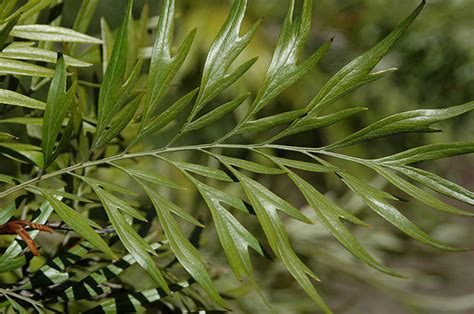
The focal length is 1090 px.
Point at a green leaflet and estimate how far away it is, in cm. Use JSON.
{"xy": [183, 247], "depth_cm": 48.9}
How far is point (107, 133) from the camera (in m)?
0.529
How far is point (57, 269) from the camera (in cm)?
52.7
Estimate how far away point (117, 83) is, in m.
0.502
